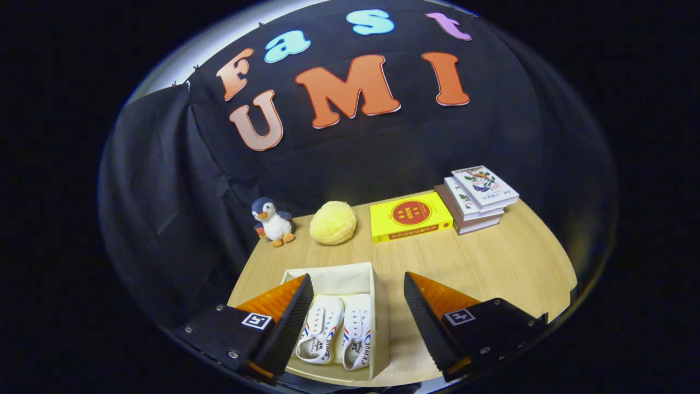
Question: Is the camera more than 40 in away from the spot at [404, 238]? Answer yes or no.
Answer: no

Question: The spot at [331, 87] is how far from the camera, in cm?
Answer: Roughly 56.1 cm.

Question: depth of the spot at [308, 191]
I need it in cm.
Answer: Close to 89.9 cm.

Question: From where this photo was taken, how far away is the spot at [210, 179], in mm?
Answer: Around 806 mm.

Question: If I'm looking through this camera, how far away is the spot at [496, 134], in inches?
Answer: Roughly 22.7 in.

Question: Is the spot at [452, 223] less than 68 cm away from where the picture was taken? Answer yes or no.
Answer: yes

